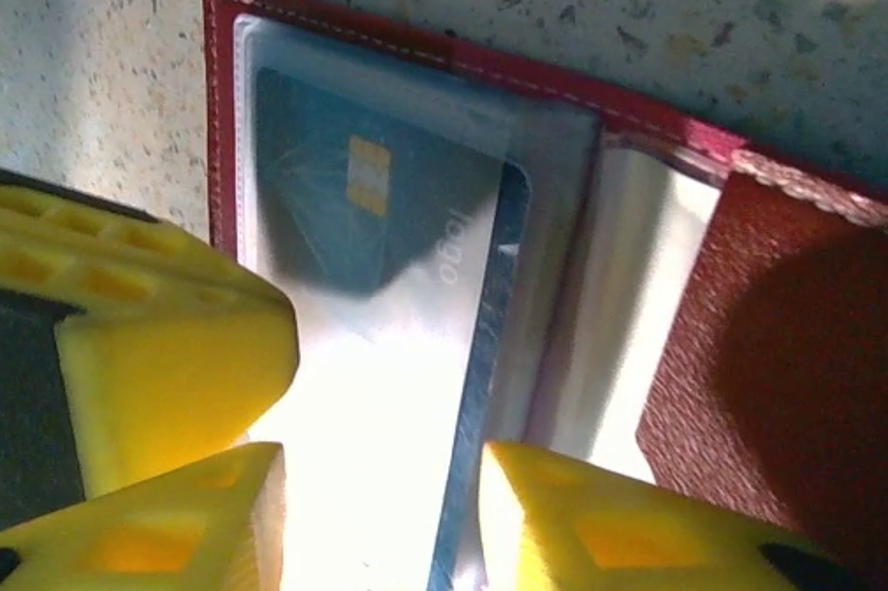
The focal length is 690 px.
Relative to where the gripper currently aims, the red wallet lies 45 mm right and 19 mm up.
